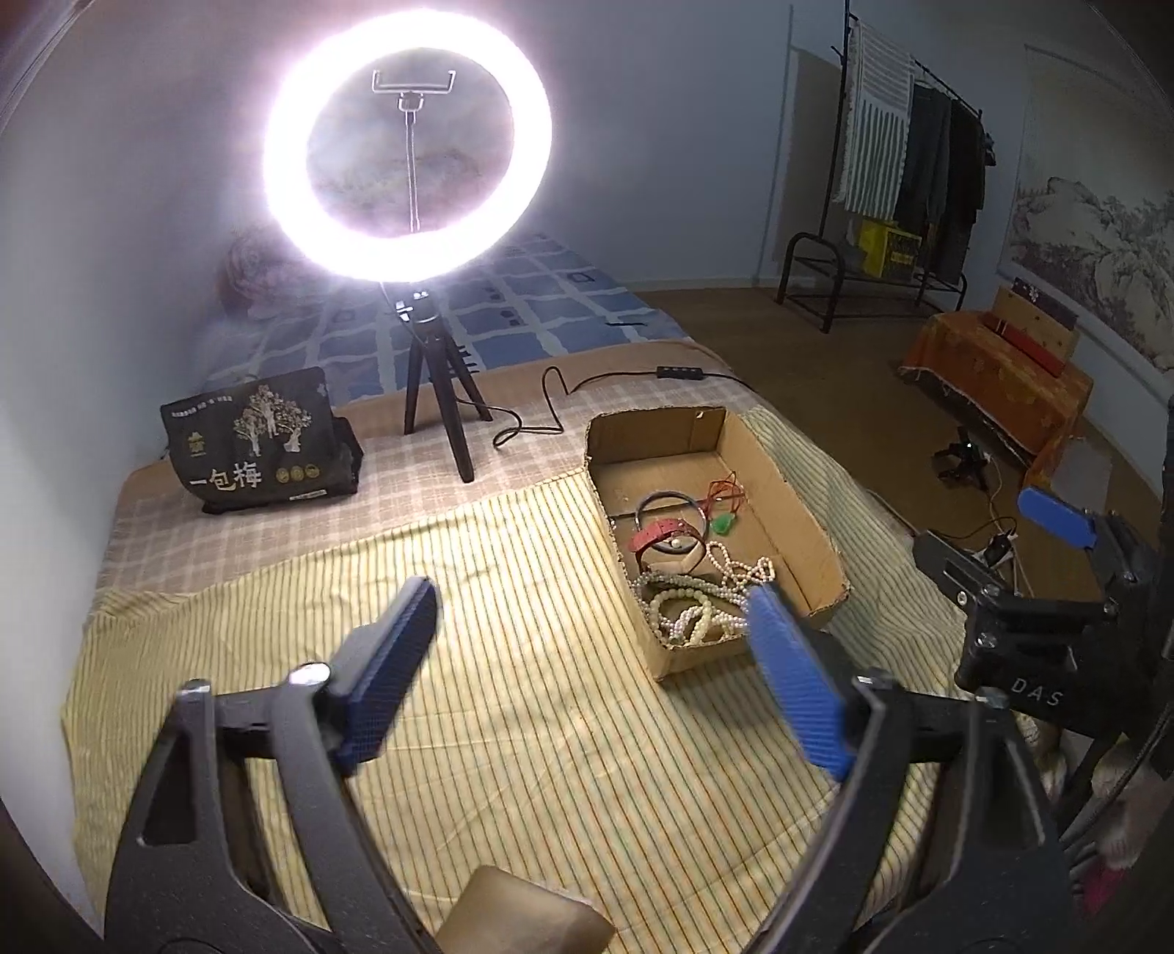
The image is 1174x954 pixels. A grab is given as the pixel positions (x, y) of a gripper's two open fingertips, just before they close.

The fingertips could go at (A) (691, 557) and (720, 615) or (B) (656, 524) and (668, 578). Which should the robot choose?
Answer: B

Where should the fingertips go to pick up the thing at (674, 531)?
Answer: [[643, 522], [656, 584]]

